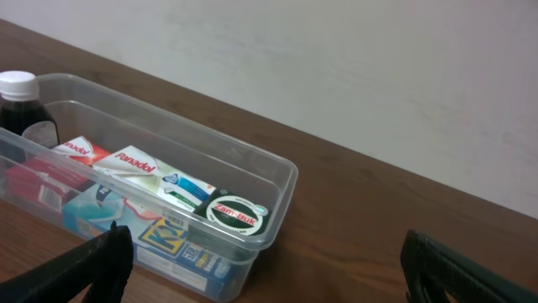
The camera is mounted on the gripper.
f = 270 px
In the left-right direction, how far is the white cap from the fingers (metres)? Digits only. Count left as positive.
Answer:
+0.25
Please report the left/right offset of the container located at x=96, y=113 from the gripper. Report lengths in metres. Digits only. Count left as positive.
Answer:
+0.22
How far in front of the tool tip does the white cap sit along the tool axis, ignoring sideways offset (metres)? Digits only.
Answer:
0.20
